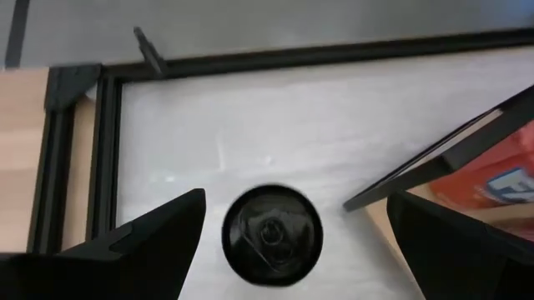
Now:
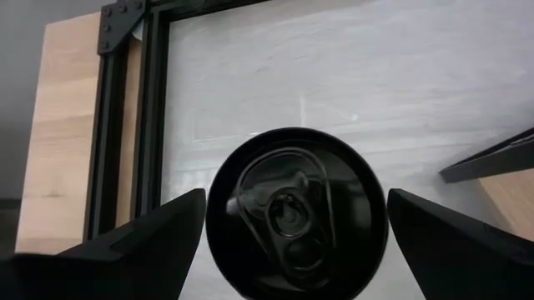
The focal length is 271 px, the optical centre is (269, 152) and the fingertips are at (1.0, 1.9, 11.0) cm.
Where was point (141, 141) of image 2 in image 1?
[97, 184]
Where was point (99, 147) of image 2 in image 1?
[46, 192]
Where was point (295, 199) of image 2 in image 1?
[274, 223]
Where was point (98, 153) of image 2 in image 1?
[44, 197]
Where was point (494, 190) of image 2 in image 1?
[373, 214]
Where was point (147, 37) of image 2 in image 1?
[101, 98]
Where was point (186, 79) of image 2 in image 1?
[139, 135]
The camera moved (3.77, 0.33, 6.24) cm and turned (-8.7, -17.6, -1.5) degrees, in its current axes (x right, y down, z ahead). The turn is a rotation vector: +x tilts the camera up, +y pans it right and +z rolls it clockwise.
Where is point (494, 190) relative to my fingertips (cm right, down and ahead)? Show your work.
Same point in image 1: (373, 214)
Lens distortion: small, but the point shifts too little to triangulate reliably
Depth ~ 16.0 cm
Right of the camera ~ 13.5 cm
Down from the camera ~ 2.3 cm
Offset = (right, down, depth) - fingertips = (13.5, 2.3, 16.0) - (1.0, 1.9, 11.0) = (12.5, 0.4, 5.0) cm
Would the fingertips close on that exact spot? no
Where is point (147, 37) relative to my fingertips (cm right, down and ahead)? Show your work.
Same point in image 1: (101, 98)
Lens distortion: small
Without the rotation = (101, 98) rotated by (8.7, 17.6, 1.5) degrees = (198, 60)
Shift in x = 198 - 147 = 51 px
Pixels from centre = 198 - 269 = -71 px
Depth = (focal length * move right - pixels from centre * move ahead) / shift = (271 * 3.77 - (-71) * 6.24) / 51 = (1021.67 - (-443.04)) / 51 = 1464.71 / 51 = 28.7 cm
Right of the camera ~ -13.0 cm
Down from the camera ~ -12.3 cm
Offset = (right, down, depth) - fingertips = (-13.0, -12.3, 28.7) - (1.0, 1.9, 11.0) = (-14.0, -14.2, 17.7) cm
Would the fingertips close on that exact spot? no
